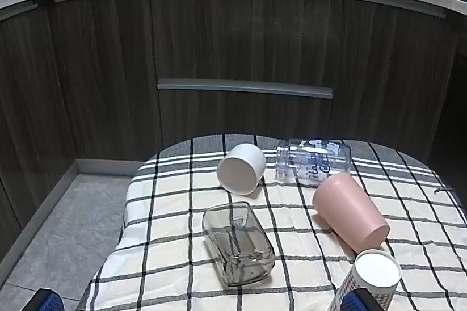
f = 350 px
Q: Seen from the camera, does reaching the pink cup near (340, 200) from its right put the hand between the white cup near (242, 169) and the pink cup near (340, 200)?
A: no
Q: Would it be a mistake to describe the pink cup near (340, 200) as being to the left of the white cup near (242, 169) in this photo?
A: yes
